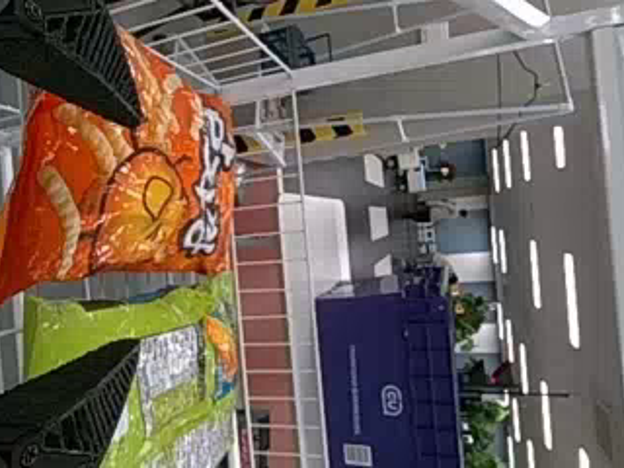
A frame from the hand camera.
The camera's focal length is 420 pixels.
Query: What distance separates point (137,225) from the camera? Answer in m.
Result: About 0.246 m
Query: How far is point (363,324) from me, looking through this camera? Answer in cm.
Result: About 101.4 cm
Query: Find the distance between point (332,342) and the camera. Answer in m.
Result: About 1.048 m
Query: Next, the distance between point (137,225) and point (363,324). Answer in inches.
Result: About 32.7 in
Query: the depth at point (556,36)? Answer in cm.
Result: About 32.8 cm
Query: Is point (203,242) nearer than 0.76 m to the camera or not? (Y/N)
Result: Y
